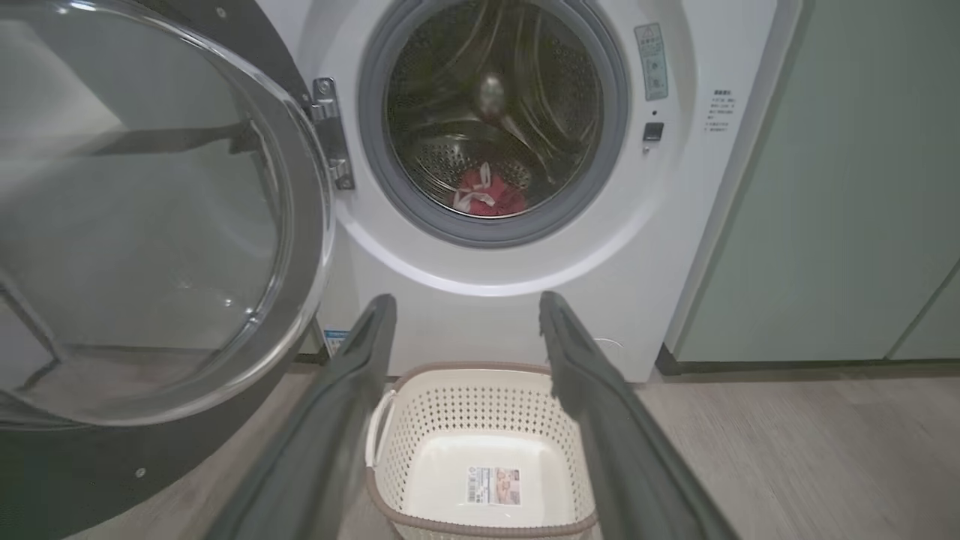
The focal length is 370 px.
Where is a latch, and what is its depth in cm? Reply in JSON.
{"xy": [325, 107], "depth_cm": 43.6}
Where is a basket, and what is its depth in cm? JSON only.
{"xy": [475, 462], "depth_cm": 59.1}
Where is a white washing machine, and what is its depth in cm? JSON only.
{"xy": [618, 77], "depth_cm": 42.0}
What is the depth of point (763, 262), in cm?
53.9
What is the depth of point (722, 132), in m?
0.431
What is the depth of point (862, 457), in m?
0.581
